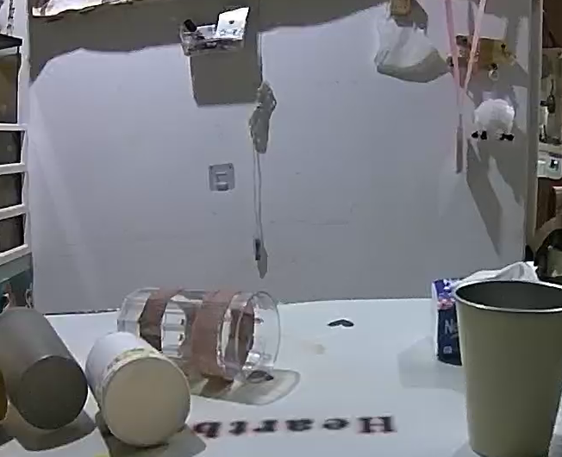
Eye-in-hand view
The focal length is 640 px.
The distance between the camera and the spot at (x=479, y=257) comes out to 138 cm.
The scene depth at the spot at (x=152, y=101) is 141 cm.
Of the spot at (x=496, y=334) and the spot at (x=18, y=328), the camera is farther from the spot at (x=18, y=328).
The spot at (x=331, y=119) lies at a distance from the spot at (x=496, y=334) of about 106 cm.
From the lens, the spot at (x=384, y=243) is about 140 cm away.
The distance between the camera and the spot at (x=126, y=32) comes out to 139 cm.
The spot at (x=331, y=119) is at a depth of 138 cm.
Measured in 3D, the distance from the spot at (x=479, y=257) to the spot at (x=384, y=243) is 21 cm.
